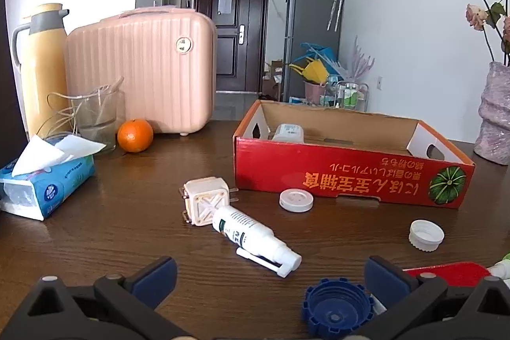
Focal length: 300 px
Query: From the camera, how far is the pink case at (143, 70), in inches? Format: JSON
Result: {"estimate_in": 18.2}
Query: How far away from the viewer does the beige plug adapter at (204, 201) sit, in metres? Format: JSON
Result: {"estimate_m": 0.295}
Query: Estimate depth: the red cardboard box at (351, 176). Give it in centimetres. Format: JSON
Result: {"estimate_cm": 35.3}
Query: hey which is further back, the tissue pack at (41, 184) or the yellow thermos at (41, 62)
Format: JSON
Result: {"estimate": "yellow thermos"}
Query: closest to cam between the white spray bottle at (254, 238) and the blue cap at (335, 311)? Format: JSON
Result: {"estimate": "blue cap"}
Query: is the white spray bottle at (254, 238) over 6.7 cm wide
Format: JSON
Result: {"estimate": false}
